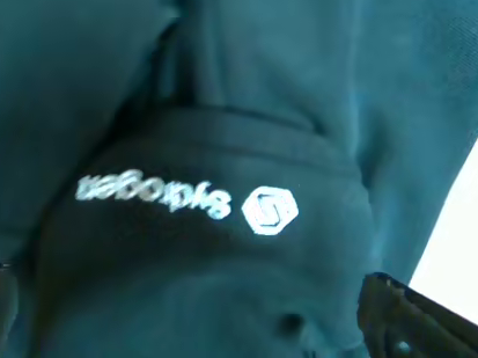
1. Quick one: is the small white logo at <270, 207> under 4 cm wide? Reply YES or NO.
YES.
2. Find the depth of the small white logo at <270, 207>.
Approx. 0.128 m.
